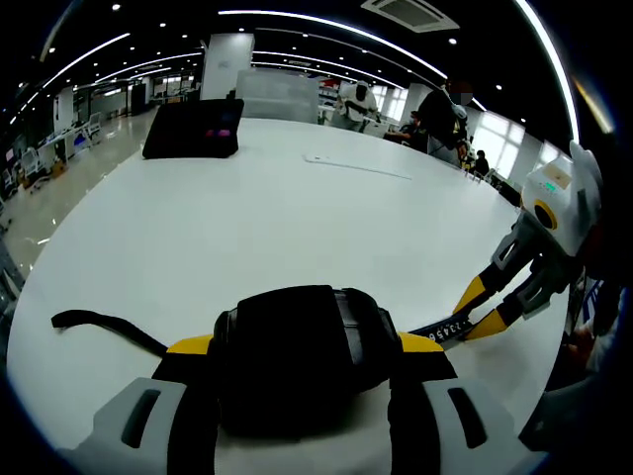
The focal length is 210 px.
Question: Which is farther away in this picture, the spot at (456, 130) or the spot at (388, 116)?
Answer: spot at (388, 116)

Question: Need depth of the spot at (411, 271) from the camera. (Unit: cm) Leave out the unit.
Answer: 22.6

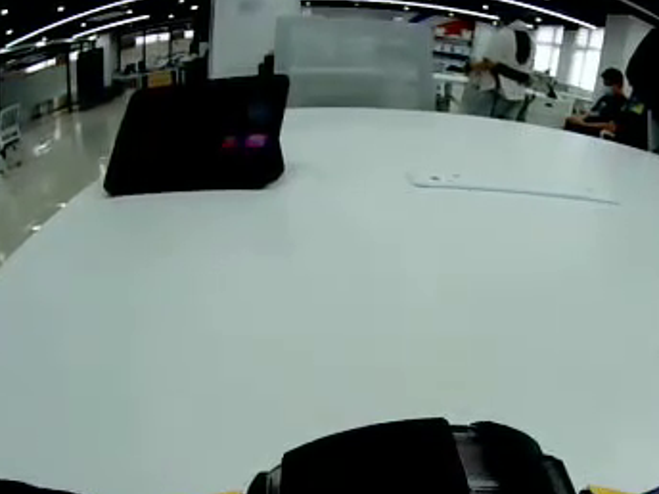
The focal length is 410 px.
Question: Which is farther away in this picture, the spot at (592, 236) or the spot at (491, 359)?
Answer: spot at (592, 236)

Question: Need depth of the spot at (587, 410) from the camera. (Unit: cm) Leave out the unit.
Answer: 16.6

